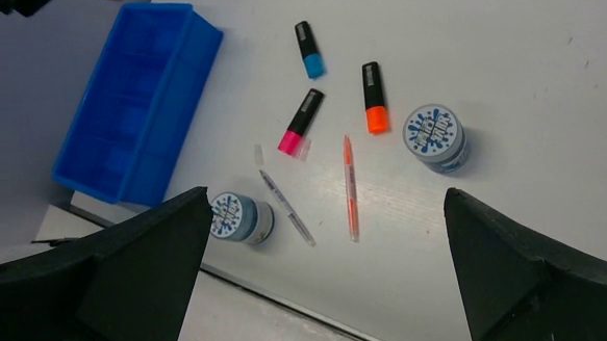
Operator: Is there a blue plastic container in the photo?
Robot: Yes, there is a blue plastic container in the photo.
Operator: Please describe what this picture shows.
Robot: The picture shows a light-coloured tabletop holding highlighters, pens, two round tubs and a blue plastic container, with dark gripper fingers visible at the edges.
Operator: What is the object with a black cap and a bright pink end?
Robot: A pink highlighter.
Operator: From the jaws, how far left or right is the orange highlighter at pixel <374, 97>?
Robot: Right by 0.047 m.
